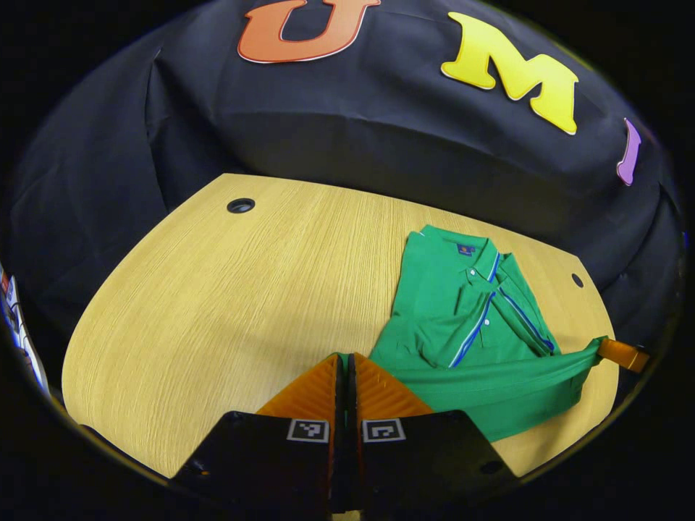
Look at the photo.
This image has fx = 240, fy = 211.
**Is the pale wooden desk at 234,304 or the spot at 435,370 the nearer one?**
The spot at 435,370 sits closer.

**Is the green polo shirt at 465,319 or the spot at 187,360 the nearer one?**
The spot at 187,360 sits closer.

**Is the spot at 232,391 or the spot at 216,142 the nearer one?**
The spot at 232,391 sits closer.

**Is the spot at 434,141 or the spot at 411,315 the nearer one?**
The spot at 411,315 sits closer.

